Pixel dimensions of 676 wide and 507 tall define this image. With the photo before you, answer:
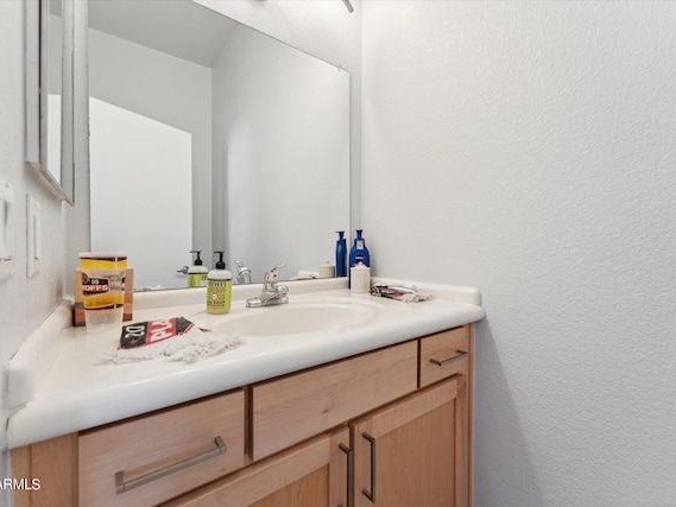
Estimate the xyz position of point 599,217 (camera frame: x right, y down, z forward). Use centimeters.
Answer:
(62, -8, 76)

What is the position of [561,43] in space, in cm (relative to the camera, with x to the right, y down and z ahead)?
(57, -54, 82)

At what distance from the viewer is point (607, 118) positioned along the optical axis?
743 mm

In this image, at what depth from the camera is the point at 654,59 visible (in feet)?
2.25

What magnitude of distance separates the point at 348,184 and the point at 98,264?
958 mm

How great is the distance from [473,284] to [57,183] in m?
1.07

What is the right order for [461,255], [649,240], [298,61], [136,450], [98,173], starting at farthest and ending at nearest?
1. [298,61]
2. [461,255]
3. [98,173]
4. [649,240]
5. [136,450]

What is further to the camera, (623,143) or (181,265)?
(181,265)

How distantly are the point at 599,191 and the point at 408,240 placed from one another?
0.57 metres

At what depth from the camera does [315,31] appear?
4.23 ft

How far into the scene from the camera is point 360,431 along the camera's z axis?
68cm

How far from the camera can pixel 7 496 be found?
0.37m

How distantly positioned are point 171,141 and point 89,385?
2.54 ft

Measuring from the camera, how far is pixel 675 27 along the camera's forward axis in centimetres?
66

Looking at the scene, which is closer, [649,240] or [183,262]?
[649,240]

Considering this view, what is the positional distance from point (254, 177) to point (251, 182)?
0.08ft

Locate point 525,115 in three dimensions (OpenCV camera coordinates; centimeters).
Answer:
(52, -38, 88)

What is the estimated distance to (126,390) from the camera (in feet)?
1.35

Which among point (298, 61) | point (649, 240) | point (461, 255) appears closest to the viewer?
point (649, 240)

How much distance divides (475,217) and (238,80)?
92 centimetres

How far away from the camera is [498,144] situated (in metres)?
0.94

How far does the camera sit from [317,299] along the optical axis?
3.60ft

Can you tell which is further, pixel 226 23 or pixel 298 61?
pixel 298 61
